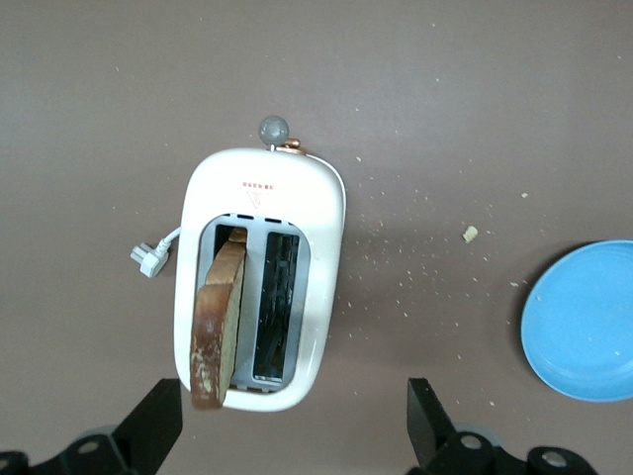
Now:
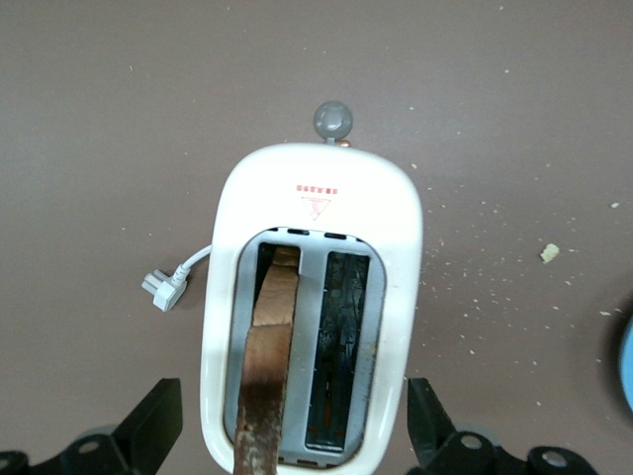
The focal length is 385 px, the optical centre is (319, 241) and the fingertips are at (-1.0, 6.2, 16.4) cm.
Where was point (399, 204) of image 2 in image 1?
[320, 197]
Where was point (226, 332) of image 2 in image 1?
[192, 292]
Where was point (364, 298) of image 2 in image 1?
[296, 267]
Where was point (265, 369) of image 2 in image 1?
[210, 312]
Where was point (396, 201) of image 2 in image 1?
[318, 194]
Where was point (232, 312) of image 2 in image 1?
[196, 276]
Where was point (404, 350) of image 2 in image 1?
[326, 307]
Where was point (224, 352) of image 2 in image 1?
[191, 307]
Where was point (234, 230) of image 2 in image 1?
[197, 215]
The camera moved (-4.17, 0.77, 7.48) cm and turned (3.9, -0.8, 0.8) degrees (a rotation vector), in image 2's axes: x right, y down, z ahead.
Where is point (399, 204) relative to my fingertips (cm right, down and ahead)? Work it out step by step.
Match in image 1: (320, 197)
Lens distortion: small
Corrected for the turn = (320, 197) rotated by (-3.9, 0.8, -0.8) degrees = (325, 223)
Shift in x = 325 - 399 = -74 px
Pixels from centre = 325 - 319 = 6 px
Depth = (focal length · move right - pixels from centre · move ahead) / shift = (385 · (-4.17) - 6 · 7.48) / (-74) = (-1605.45 - 44.88) / (-74) = -1650.33 / (-74) = 22.3 cm
Right of the camera = (x - centre x) · depth / focal length = (399 - 319) · 22.3 / 385 = 4.6 cm
Down from the camera = (y - centre y) · depth / focal length = (204 - 241) · 22.3 / 385 = -2.1 cm
From the fingertips = (right, down, depth) - fingertips = (4.6, -2.1, 22.3) - (-1.0, 6.2, 16.4) = (5.6, -8.3, 5.9) cm
Between the fingers? no
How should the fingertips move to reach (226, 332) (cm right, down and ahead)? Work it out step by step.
Match in image 1: (192, 292)
Lens distortion: small
Corrected for the turn = (192, 292) rotated by (-3.9, 0.8, -0.8) degrees = (197, 320)
Shift in x = 197 - 226 = -29 px
Pixels from centre = 197 - 319 = -122 px
Depth = (focal length · move right - pixels from centre · move ahead) / shift = (385 · (-4.17) - (-122) · 7.48) / (-29) = (-1605.45 - (-912.56)) / (-29) = -692.89 / (-29) = 23.9 cm
Right of the camera = (x - centre x) · depth / focal length = (226 - 319) · 23.9 / 385 = -5.8 cm
Down from the camera = (y - centre y) · depth / focal length = (332 - 241) · 23.9 / 385 = 5.6 cm
From the fingertips = (right, down, depth) - fingertips = (-5.8, 5.6, 23.9) - (-1.0, 6.2, 16.4) = (-4.8, -0.6, 7.5) cm
Between the fingers? no
